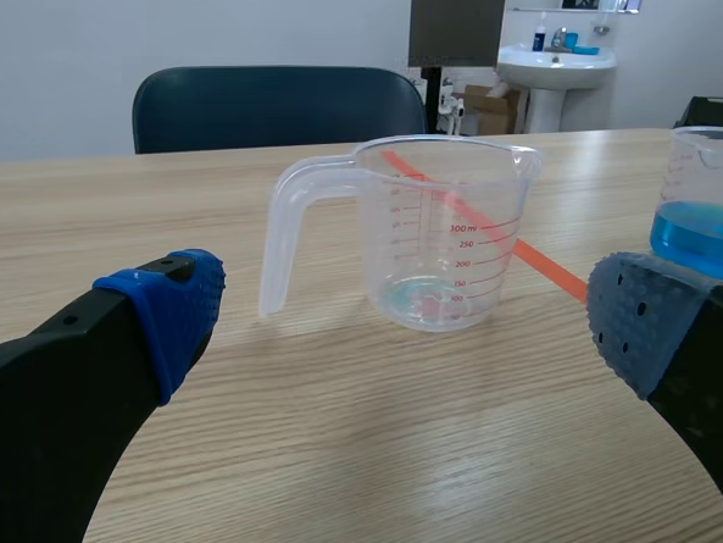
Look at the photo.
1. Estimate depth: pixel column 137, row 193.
Around 17.1 inches.
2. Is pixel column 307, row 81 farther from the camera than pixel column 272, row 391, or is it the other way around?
The farther one is pixel column 307, row 81.
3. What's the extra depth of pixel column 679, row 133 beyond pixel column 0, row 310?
Roughly 2.4 inches farther from the camera.
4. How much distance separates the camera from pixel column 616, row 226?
Estimated at 15.9 inches.
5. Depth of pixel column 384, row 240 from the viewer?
That's 9.1 inches.
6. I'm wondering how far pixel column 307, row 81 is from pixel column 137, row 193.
16.4 inches or so.
